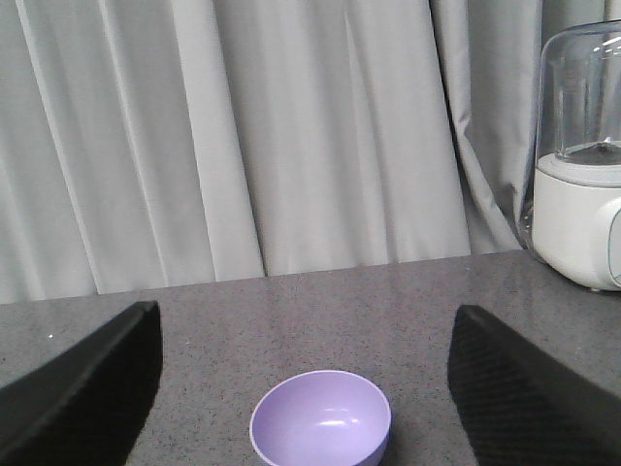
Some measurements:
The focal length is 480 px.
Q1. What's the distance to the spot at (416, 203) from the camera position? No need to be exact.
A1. approximately 0.87m

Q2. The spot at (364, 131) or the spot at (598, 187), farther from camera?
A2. the spot at (364, 131)

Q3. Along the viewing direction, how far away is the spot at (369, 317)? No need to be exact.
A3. approximately 0.73m

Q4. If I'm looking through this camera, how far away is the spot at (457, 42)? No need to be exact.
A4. approximately 0.76m

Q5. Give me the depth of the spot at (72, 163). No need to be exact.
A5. approximately 0.85m

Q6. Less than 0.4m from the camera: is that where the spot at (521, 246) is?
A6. no

